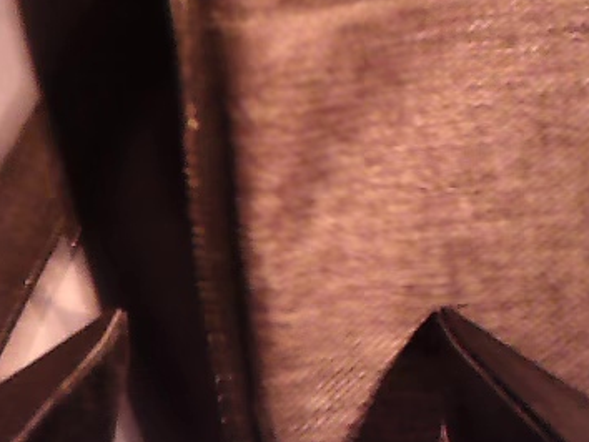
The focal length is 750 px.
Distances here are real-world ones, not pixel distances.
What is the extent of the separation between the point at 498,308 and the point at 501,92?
0.038 metres

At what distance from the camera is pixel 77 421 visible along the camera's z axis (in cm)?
10.5

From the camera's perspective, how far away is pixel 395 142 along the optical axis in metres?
0.132

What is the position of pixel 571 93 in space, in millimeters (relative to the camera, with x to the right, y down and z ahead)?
(49, -23, 134)

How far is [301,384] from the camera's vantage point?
132mm

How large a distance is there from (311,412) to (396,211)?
0.124 ft

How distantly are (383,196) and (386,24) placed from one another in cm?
3.0

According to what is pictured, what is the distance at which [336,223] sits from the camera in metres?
0.131

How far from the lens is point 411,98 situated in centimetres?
13.2

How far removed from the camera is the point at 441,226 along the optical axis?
0.440 feet

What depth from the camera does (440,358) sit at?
5.12 inches

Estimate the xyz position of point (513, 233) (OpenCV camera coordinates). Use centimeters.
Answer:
(3.9, 0.2, 13.5)

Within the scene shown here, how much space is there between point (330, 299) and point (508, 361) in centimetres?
3.3

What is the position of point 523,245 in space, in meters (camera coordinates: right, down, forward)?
(0.041, 0.004, 0.136)

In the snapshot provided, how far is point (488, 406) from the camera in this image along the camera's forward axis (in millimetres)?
109

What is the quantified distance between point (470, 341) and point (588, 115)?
4.8 centimetres

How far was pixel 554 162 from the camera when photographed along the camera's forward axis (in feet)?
0.445
